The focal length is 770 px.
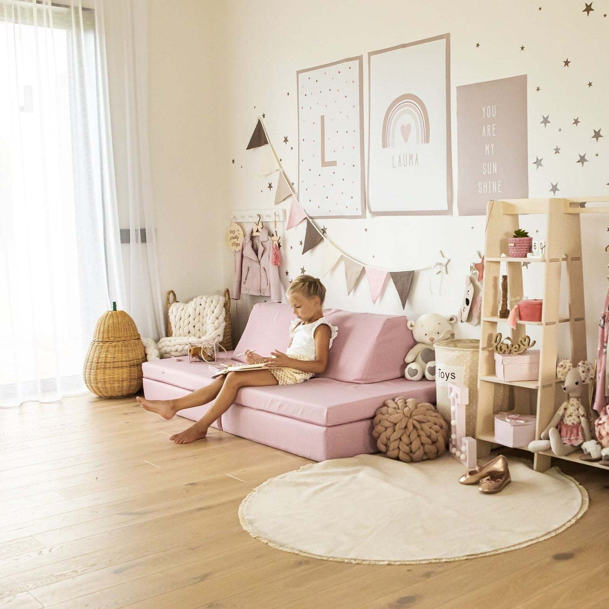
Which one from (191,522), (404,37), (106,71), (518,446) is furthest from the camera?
(106,71)

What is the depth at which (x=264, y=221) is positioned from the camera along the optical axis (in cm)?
492

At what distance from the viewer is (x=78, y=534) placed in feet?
8.39

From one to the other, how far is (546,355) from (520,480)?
1.63 ft

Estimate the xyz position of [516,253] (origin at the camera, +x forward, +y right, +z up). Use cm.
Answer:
(313, 86, 21)

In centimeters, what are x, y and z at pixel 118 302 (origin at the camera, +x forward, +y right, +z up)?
(488, -118, 1)

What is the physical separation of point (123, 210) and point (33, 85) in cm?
90

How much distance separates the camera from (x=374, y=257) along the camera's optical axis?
417 cm

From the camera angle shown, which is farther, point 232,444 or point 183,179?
point 183,179

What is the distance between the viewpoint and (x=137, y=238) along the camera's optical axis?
4933 millimetres

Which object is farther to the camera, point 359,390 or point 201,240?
point 201,240

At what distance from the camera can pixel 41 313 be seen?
4.58 meters

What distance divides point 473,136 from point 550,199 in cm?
74

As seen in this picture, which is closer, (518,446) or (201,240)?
(518,446)

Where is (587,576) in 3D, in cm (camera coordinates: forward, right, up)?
(215, 80, -77)

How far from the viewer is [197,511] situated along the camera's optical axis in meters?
2.74

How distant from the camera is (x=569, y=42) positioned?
315cm

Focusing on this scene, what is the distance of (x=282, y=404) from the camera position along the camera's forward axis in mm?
3467

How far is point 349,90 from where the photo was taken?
4199 millimetres

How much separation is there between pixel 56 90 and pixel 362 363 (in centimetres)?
249

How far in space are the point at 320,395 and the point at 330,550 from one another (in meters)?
1.14

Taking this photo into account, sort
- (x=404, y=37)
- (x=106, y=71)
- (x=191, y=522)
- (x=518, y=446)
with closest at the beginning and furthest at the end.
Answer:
1. (x=191, y=522)
2. (x=518, y=446)
3. (x=404, y=37)
4. (x=106, y=71)

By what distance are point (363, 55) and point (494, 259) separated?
1548mm
